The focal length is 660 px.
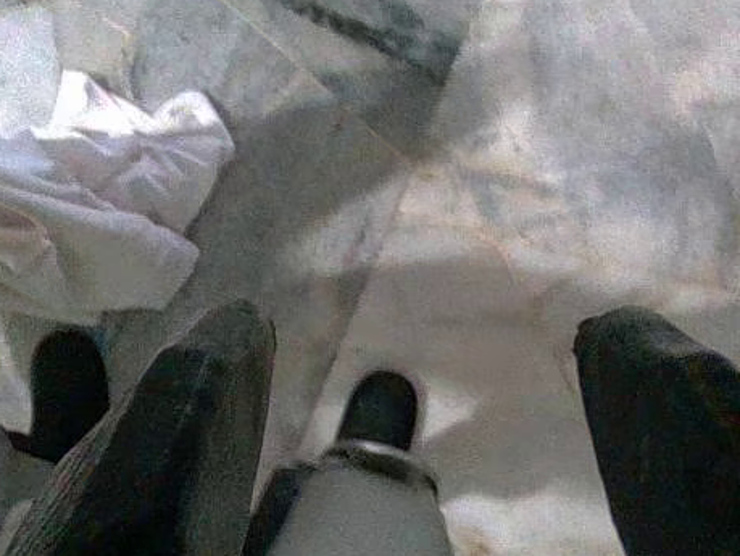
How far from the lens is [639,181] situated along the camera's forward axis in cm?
64.2

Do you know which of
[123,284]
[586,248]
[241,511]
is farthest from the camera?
[586,248]

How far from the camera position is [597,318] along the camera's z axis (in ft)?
0.325

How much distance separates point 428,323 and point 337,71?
266 millimetres

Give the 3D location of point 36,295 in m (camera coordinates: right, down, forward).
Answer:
(-0.231, 0.013, 0.450)

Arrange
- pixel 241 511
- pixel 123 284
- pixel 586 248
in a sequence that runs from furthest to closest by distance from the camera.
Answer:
pixel 586 248, pixel 123 284, pixel 241 511

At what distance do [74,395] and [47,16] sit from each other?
384 millimetres

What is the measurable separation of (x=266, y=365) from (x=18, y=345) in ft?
2.129

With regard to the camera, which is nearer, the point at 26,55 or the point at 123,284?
the point at 123,284

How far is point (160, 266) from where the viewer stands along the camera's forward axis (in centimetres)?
59.4

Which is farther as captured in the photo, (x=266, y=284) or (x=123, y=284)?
(x=266, y=284)

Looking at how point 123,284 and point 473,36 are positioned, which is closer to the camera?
point 123,284

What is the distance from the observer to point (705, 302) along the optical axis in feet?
2.083

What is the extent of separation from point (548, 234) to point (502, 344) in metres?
0.118

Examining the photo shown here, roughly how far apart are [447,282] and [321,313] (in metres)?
0.128

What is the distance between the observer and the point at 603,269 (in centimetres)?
63.7

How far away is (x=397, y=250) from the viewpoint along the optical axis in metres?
0.643

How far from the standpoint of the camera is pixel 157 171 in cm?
65.0

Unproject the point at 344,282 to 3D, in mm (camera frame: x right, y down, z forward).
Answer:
(-26, 6, 643)

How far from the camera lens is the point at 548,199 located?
64.2 cm

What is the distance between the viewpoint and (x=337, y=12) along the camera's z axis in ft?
2.168

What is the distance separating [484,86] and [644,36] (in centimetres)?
16.7

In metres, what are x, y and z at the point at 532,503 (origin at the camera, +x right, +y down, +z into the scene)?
(0.159, 0.222, 0.619)
